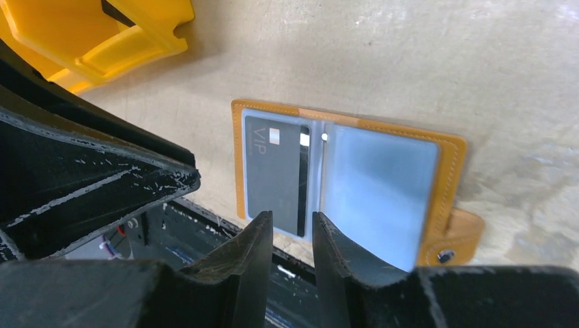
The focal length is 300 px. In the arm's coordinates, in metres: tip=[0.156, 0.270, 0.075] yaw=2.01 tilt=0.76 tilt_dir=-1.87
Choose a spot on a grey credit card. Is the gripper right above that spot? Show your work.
Grey credit card: at (276, 139)
Spot straight below the gripper: (341, 185)
Gap right in the picture ≈ -0.052 m
Gap up in the picture ≈ 0.023 m
Picture right, in the arm's axes = (cos(yaw), sin(yaw)) = (cos(2.01), sin(2.01)) = (-0.425, 0.905)
Picture up, in the arm's axes = (-sin(yaw), cos(yaw)) = (-0.905, -0.425)
Move = gap right · picture right + gap up · picture up = -0.052 · (-0.425, 0.905) + 0.023 · (-0.905, -0.425) = (0.001, -0.057) m
Goal = tip + move = (0.156, 0.270) + (0.001, -0.057) = (0.157, 0.213) m
Distance to move = √(0.001² + (-0.057)²) = 0.057 m
Lined up (within 0.02 m)? 0.057 ≥ 0.02, so no
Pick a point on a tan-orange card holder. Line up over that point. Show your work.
Tan-orange card holder: at (453, 227)
Spot straight below the gripper: (341, 185)
Gap right in the picture ≈ 0.066 m
Gap up in the picture ≈ -0.012 m
Picture right, in the arm's axes = (cos(yaw), sin(yaw)) = (cos(2.01), sin(2.01)) = (-0.425, 0.905)
Picture up, in the arm's axes = (-sin(yaw), cos(yaw)) = (-0.905, -0.425)
Move = gap right · picture right + gap up · picture up = 0.066 · (-0.425, 0.905) + (-0.012) · (-0.905, -0.425) = (-0.017, 0.065) m
Goal = tip + move = (0.156, 0.270) + (-0.017, 0.065) = (0.139, 0.335) m
Distance to move = √((-0.017)² + 0.065²) = 0.067 m
Lined up before moving (within 0.02 m)? 0.067 ≥ 0.02, so no
